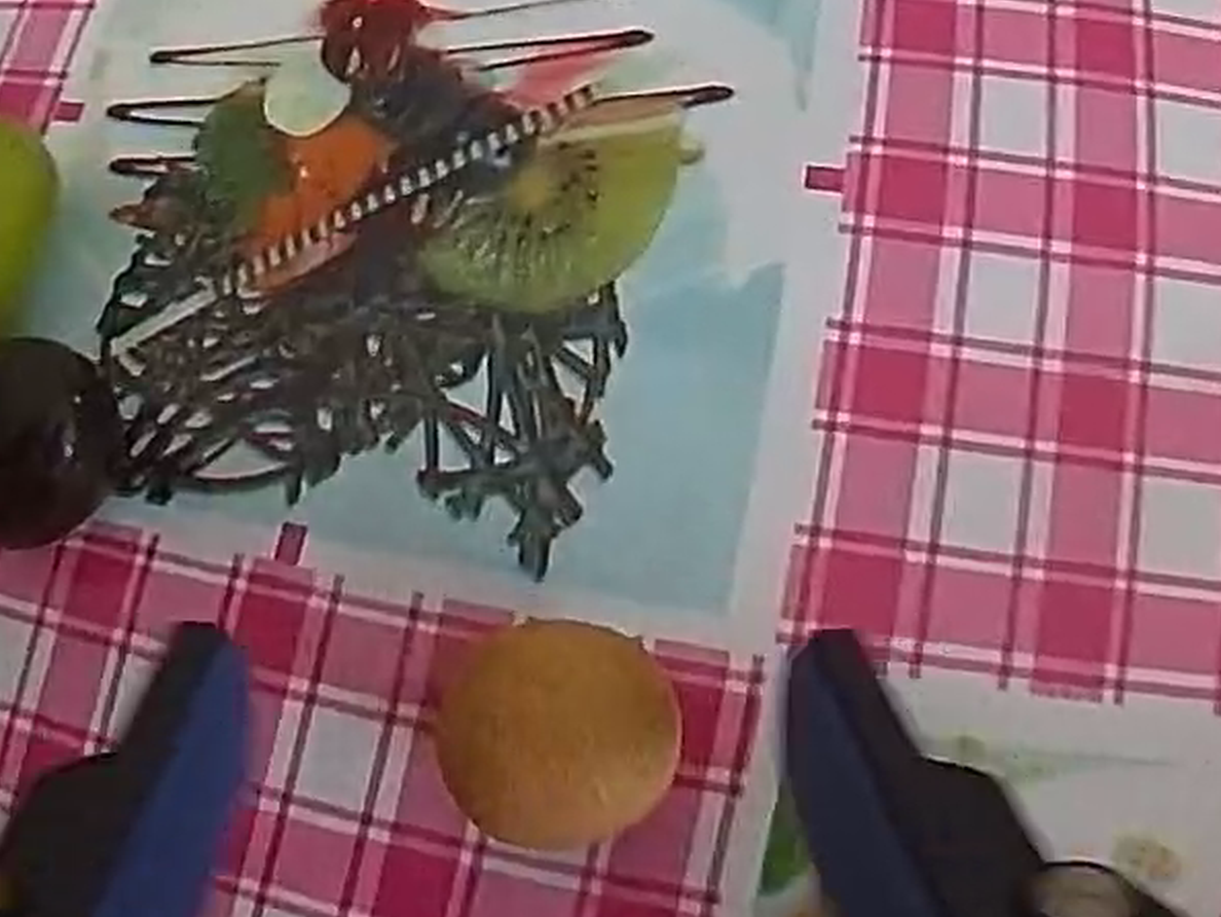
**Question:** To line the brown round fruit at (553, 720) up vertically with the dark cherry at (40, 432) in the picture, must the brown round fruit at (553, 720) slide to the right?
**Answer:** no

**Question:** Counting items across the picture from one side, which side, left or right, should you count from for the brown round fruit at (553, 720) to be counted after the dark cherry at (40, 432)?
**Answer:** left

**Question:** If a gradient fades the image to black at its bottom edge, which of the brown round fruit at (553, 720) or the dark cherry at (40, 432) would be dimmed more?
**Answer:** the brown round fruit

